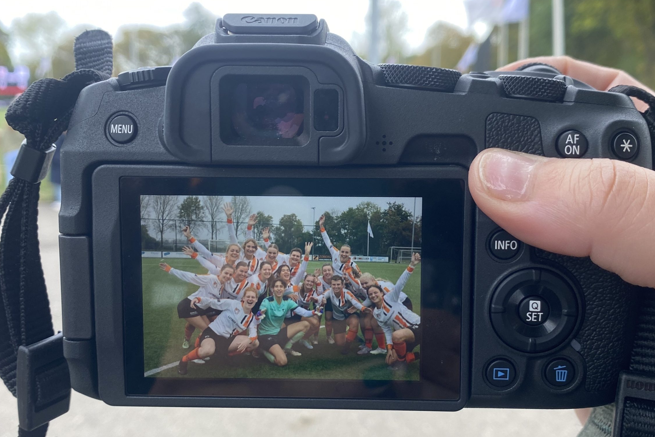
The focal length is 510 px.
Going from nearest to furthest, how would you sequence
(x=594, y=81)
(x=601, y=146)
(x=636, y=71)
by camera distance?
(x=601, y=146), (x=594, y=81), (x=636, y=71)

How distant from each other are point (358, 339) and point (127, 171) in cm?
38

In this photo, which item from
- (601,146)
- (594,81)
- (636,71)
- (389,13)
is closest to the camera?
(601,146)

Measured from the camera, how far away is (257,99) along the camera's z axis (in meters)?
0.67

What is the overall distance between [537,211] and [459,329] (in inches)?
7.5

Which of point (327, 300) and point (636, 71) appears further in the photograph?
point (636, 71)

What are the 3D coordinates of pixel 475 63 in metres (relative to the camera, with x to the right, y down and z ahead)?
(0.71, -0.74, 2.43)

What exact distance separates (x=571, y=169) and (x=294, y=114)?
0.36m

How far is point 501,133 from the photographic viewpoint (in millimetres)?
661

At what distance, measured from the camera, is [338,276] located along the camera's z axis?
2.20ft

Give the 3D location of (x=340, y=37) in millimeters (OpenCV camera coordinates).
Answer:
(18, -250, 702)

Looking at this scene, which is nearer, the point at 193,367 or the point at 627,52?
the point at 193,367

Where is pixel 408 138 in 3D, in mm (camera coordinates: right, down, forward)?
(106, -105, 664)

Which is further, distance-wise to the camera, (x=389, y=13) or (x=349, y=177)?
(x=389, y=13)

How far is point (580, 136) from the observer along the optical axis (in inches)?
25.7

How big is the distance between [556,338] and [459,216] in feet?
0.70

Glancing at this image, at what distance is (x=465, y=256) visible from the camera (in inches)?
27.0

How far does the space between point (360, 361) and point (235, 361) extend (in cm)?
17

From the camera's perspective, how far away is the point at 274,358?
2.28 feet

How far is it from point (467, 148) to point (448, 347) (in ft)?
0.89

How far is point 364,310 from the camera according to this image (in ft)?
2.23

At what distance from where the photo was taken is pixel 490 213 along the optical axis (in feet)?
2.18

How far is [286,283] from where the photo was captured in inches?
26.7
